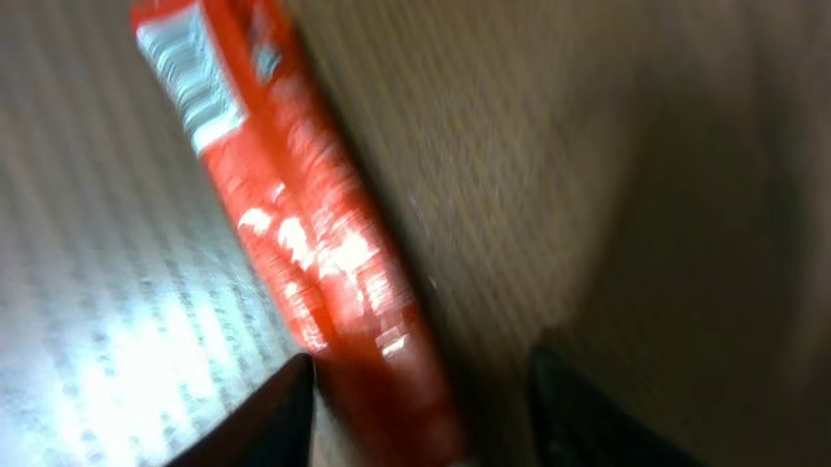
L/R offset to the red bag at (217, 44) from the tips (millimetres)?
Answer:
Left: 44 millimetres.
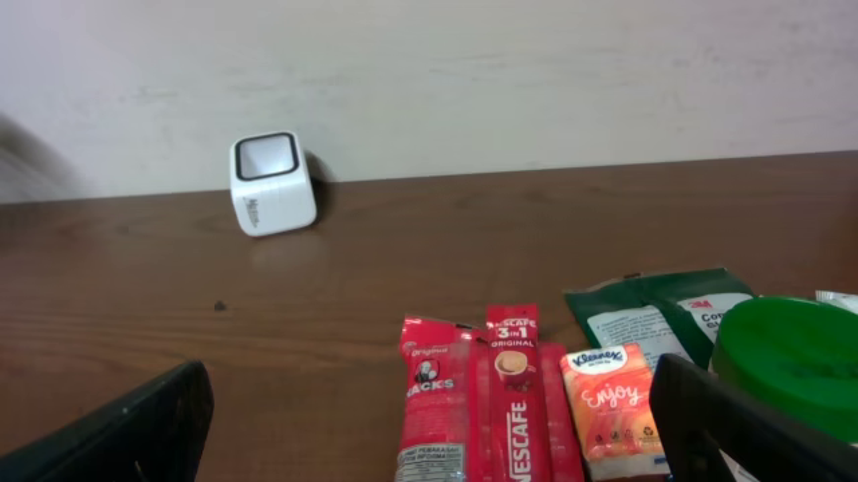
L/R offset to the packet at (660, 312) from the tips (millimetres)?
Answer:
Right: 175 millimetres.
